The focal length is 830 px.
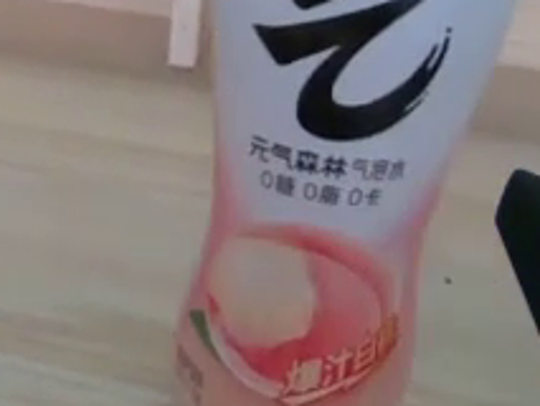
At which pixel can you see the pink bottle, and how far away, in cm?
(338,161), 18.0 cm

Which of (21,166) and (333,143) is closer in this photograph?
(333,143)

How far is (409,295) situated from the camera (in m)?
0.22

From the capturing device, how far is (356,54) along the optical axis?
16.3 cm

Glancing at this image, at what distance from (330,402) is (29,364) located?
0.12 metres

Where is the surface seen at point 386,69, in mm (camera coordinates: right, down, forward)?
(21, -25, 165)

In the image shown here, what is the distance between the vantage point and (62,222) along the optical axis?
0.35 meters

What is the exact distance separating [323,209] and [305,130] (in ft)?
0.07

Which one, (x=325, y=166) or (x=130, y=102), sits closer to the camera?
(x=325, y=166)

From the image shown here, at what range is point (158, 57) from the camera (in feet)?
1.79

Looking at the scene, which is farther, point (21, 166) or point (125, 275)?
point (21, 166)

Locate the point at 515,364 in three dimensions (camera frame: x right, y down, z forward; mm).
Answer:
(86, 59, 317)

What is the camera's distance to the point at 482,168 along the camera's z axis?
45.3 cm

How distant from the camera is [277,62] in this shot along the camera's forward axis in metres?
0.17

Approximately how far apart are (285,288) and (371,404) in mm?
45

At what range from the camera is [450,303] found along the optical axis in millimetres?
344

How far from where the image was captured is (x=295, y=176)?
0.18 m

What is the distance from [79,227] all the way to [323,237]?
0.19 meters
